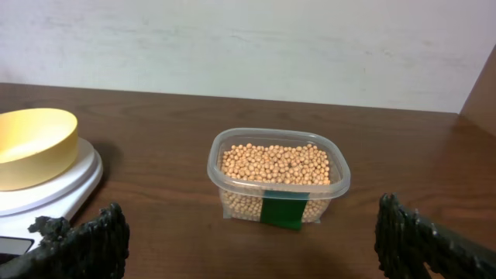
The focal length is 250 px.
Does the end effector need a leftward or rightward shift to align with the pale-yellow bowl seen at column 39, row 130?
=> The answer is left.
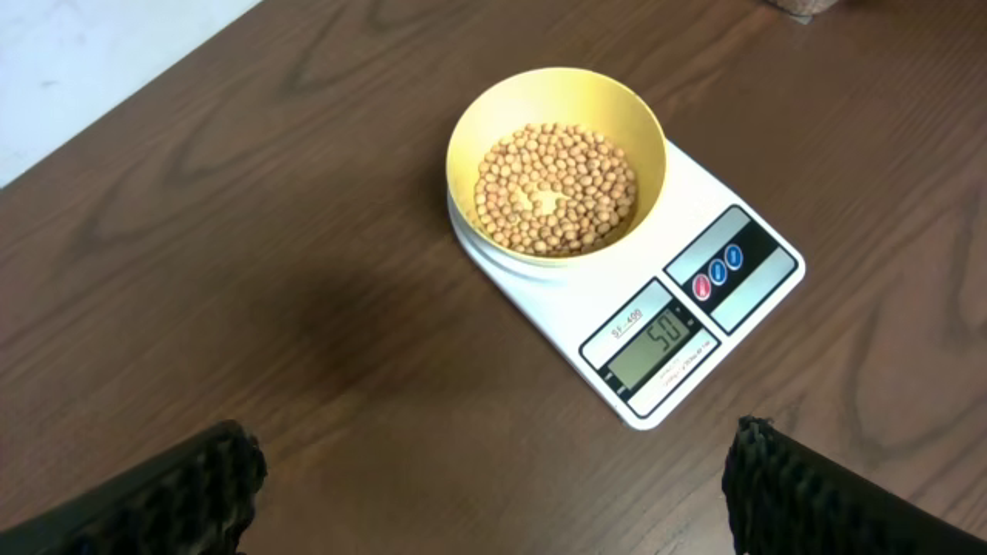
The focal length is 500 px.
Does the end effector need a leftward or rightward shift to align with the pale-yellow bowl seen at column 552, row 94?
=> The answer is right.
